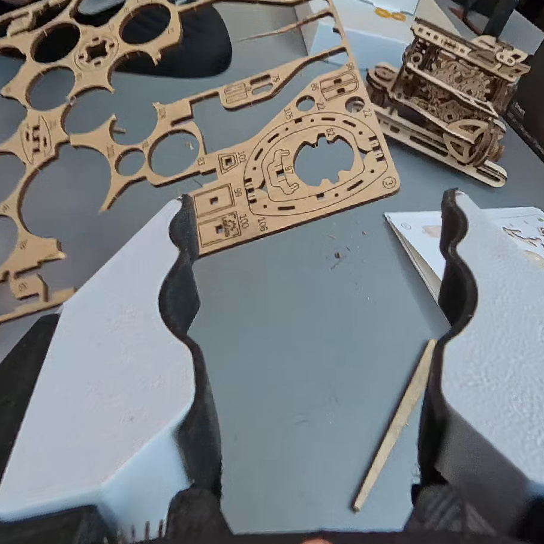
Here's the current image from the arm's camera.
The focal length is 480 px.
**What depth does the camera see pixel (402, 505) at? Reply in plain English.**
Its depth is about 19.3 cm.

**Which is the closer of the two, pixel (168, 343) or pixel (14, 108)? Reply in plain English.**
Pixel (168, 343) sits closer.

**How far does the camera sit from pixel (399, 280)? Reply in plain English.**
That's 27.3 cm.

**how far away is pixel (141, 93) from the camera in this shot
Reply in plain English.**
Somewhere near 33.3 cm.

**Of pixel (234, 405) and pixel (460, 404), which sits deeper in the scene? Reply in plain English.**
That's pixel (234, 405).

